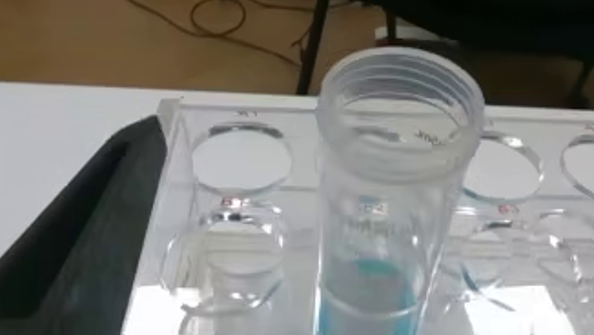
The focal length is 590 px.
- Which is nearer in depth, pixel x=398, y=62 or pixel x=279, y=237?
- Pixel x=398, y=62 is nearer.
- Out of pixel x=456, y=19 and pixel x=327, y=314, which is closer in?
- Pixel x=327, y=314 sits closer.
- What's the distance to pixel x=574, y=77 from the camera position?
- About 1.523 metres.
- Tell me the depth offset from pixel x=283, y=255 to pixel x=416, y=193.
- About -0.123 metres.
